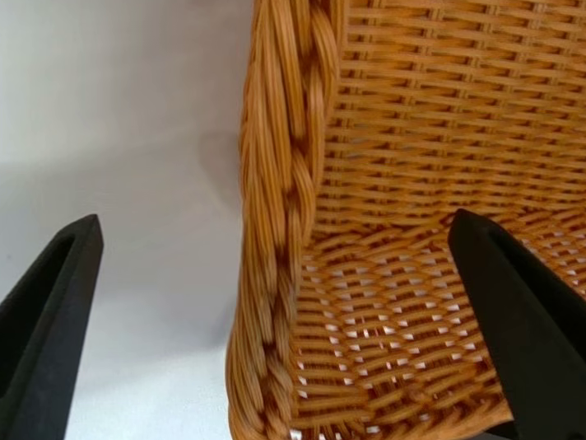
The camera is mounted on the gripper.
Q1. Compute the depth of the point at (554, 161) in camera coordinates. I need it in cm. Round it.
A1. Depth: 25 cm.

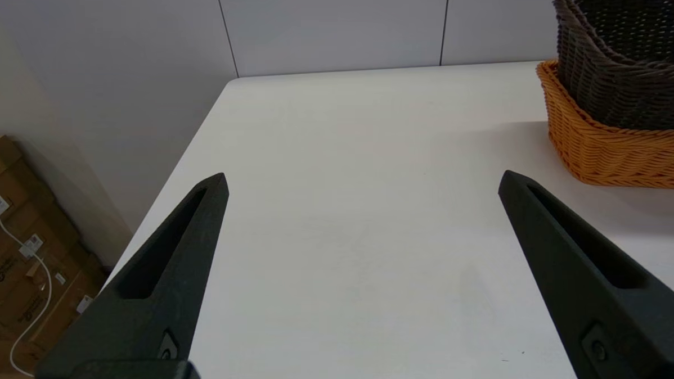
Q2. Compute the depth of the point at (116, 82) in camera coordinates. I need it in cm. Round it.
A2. Depth: 76 cm.

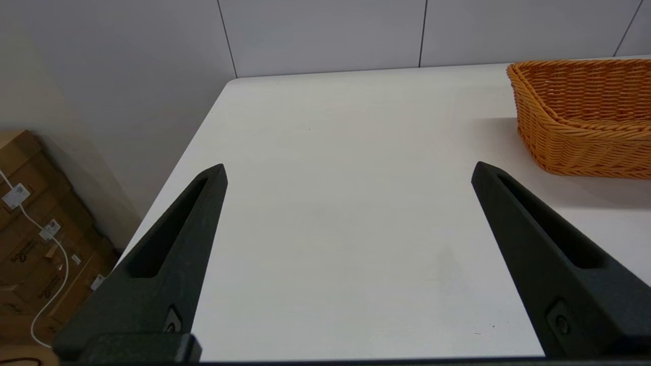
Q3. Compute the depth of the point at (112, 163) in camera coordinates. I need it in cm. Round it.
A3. Depth: 91 cm.

